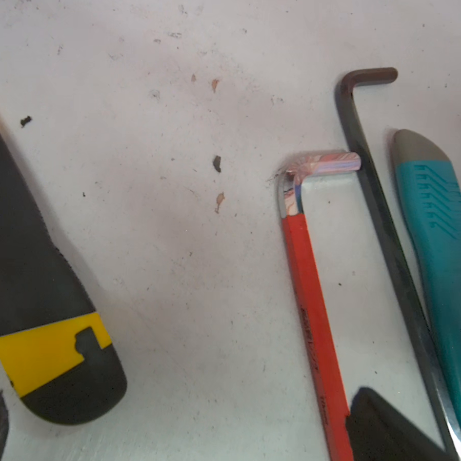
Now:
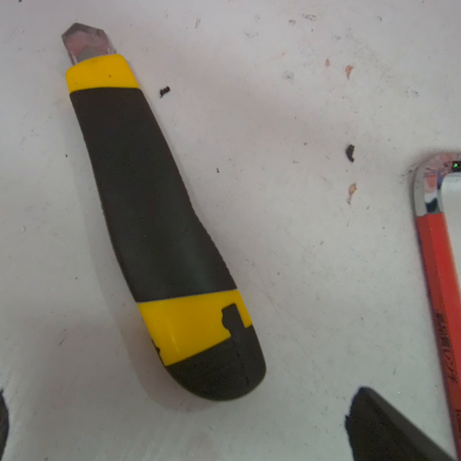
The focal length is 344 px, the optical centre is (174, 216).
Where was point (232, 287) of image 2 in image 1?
[89, 310]
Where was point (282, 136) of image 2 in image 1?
[149, 153]
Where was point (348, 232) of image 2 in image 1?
[216, 240]
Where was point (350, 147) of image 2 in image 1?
[217, 158]
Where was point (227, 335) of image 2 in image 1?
[80, 359]
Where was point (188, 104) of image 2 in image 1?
[52, 131]
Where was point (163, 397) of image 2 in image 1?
[31, 426]
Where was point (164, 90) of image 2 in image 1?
[25, 120]
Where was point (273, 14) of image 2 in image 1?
[138, 34]
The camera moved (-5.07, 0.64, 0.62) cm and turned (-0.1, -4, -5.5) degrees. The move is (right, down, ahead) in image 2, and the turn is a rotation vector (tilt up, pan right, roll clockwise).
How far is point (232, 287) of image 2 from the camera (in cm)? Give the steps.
In image 1: (89, 310)
Lens distortion: small, but non-square pixels can throw off triangulation
Depth by eye ≈ 13.5 cm
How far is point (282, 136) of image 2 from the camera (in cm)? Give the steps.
In image 1: (149, 153)
Lens distortion: small
Without the rotation = (149, 153) rotated by (0.1, 4, 5.5) degrees = (179, 152)
Disparity in x = 179 − 282 = -103 px
Pixels from centre = 179 − 174 = 5 px
Depth = (focal length × move right − pixels from centre × move ahead) ÷ disparity = (344 × (-5.07) − 5 × 0.62) ÷ (-103) = (-1744.08 − 3.1) ÷ (-103) = -1747.18 ÷ (-103) = 17.0 cm
